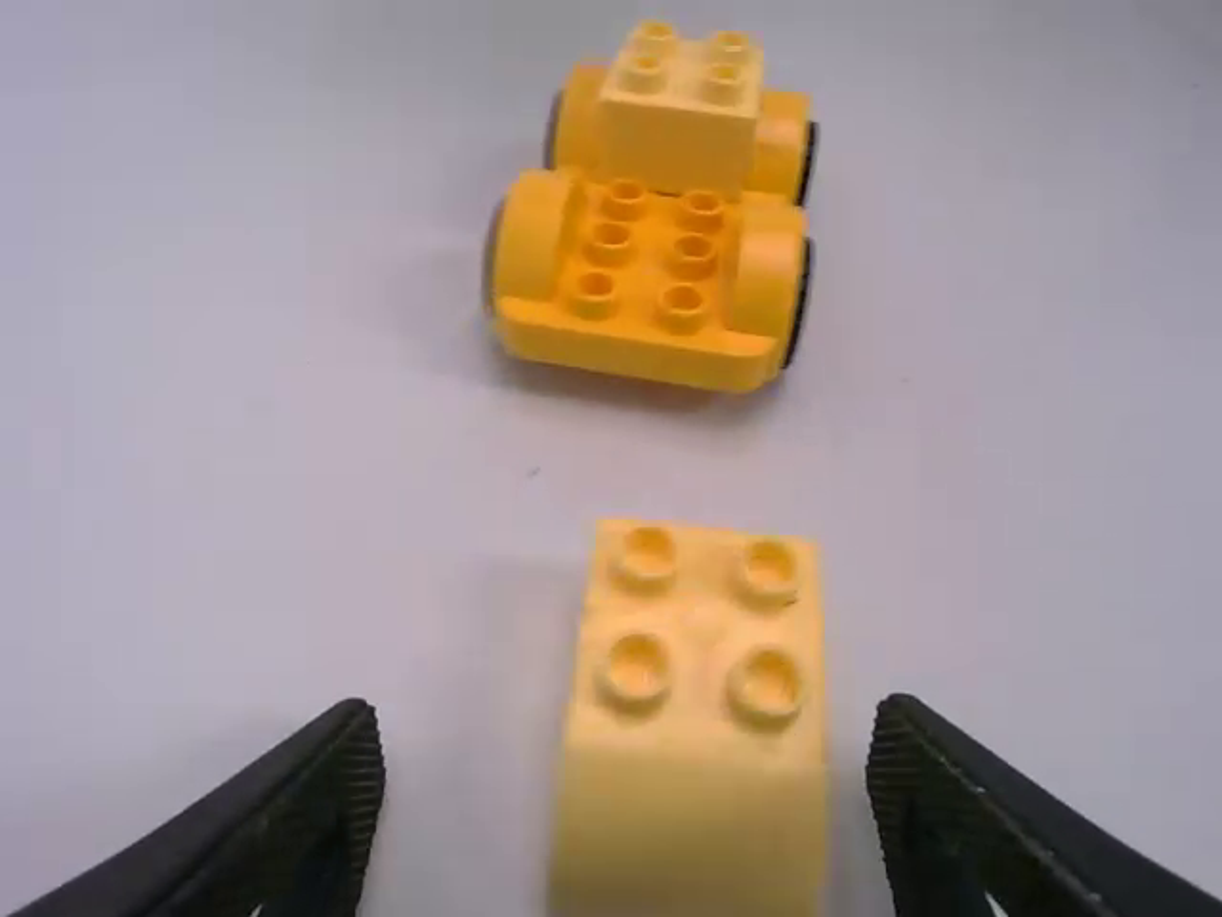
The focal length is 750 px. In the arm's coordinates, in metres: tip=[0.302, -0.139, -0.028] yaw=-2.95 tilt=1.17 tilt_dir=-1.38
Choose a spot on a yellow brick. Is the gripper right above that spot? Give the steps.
Yellow brick: pixel (680, 111)
Spot straight below the gripper: (631, 736)
Error right in the picture ≈ 0.011 m
Error up in the picture ≈ 0.116 m
Picture right, in the arm's axes = (cos(yaw), sin(yaw)) = (cos(-2.95), sin(-2.95)) = (-0.982, -0.190)
Picture up, in the arm's axes = (-sin(yaw), cos(yaw)) = (0.190, -0.982)
Move = error right * picture right + error up * picture up = 0.011 * (-0.982, -0.190) + 0.116 * (0.190, -0.982) = (0.011, -0.116) m
New position = tip + move = (0.302, -0.139) + (0.011, -0.116) = (0.313, -0.255) m
Distance to move = sqrt(0.011^2 + (-0.116)^2) = 0.117 m
Lined up (within 0.02 m)? 0.117 >= 0.02, so no
